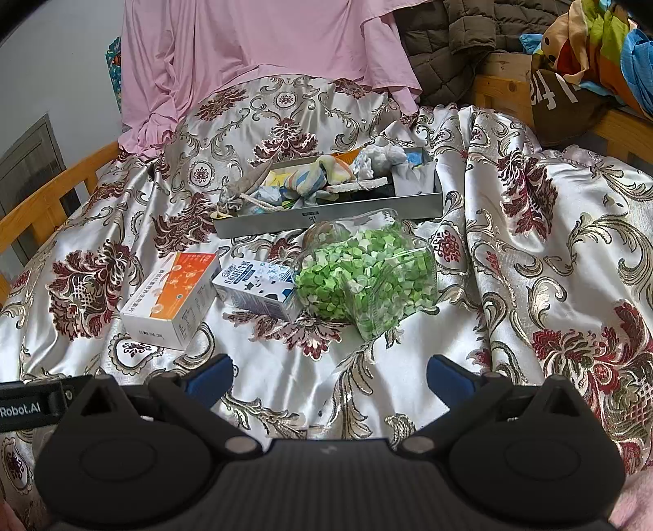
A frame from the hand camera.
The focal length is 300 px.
Q: Tell which is farther away: the orange-and-white box located at (169,300) or point (535,92). Tell me briefly.
A: Point (535,92), by depth.
Q: Estimate how far from the lens the blue-and-white carton located at (256,288) is. Tell me briefly.
A: 32.8 centimetres.
Q: The satin bedspread located at (530,253) — depth? Tell me briefly.
A: 31.3 centimetres, roughly.
Q: How far is it from point (120,251) over to the striped cloth located at (322,174)? Tell me briefly.
A: It comes to 34.6 centimetres.
